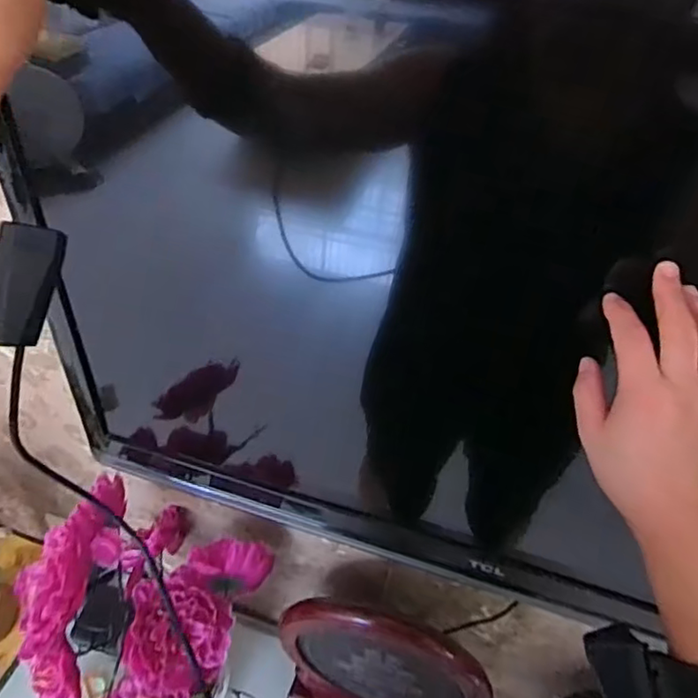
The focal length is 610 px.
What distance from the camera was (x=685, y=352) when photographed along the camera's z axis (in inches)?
14.67

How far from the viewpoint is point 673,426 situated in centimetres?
37.2

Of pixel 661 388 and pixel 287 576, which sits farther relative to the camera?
pixel 287 576

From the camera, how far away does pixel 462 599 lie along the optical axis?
84.5 centimetres

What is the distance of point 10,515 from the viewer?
3.694ft

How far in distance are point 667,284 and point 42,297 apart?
380 millimetres

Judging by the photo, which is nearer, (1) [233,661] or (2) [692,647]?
(2) [692,647]

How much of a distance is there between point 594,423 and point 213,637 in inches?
23.52

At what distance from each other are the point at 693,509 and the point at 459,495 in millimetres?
887

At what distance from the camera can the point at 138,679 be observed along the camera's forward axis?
761mm

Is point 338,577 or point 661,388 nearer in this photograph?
point 661,388

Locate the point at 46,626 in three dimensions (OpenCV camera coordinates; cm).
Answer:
(-29.8, 27.3, 61.3)

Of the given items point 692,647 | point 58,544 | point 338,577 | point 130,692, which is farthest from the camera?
point 338,577

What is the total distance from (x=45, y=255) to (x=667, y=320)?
37.3cm

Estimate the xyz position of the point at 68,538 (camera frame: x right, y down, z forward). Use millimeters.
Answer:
(-298, 201, 656)

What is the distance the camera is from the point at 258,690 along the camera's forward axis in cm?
99.0

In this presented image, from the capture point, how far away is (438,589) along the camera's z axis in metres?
0.85

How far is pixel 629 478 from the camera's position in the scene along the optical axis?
0.38 meters

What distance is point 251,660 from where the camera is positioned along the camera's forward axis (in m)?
1.01

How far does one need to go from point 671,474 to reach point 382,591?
24.04 inches

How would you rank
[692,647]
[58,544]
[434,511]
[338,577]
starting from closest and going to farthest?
[692,647] → [58,544] → [338,577] → [434,511]

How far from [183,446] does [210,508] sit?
0.12 metres

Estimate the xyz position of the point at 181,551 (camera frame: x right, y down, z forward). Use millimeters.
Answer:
(-264, 319, 976)
